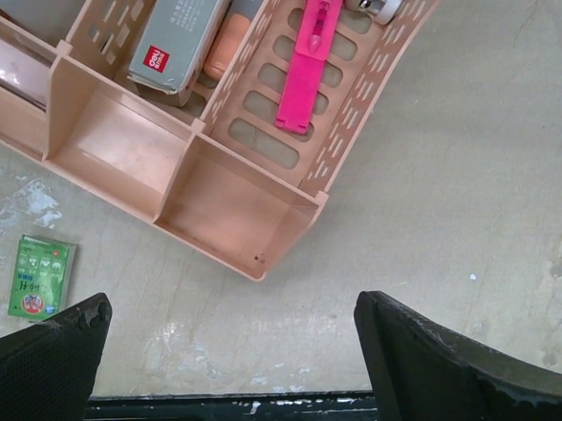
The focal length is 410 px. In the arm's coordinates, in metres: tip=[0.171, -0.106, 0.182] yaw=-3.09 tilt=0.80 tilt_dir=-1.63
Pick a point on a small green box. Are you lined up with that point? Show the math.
Small green box: pixel (43, 265)
Where the gripper would land if lowered straight down: (227, 262)
Gap right in the image ≈ -0.127 m
Gap up in the image ≈ -0.004 m
Image right, in the arm's axes = (cos(yaw), sin(yaw)) = (cos(-3.09), sin(-3.09)) = (-0.999, -0.052)
Image up, in the arm's axes = (-sin(yaw), cos(yaw)) = (0.052, -0.999)
Move = gap right × image right + gap up × image up = -0.127 × (-0.999, -0.052) + (-0.004) × (0.052, -0.999) = (0.127, 0.011) m
Goal = tip + move = (0.171, -0.106) + (0.127, 0.011) = (0.298, -0.095) m
Length of the move = √(0.127² + 0.011²) = 0.127 m
Lined up (within 0.02 m)? 0.127 ≥ 0.02, so no
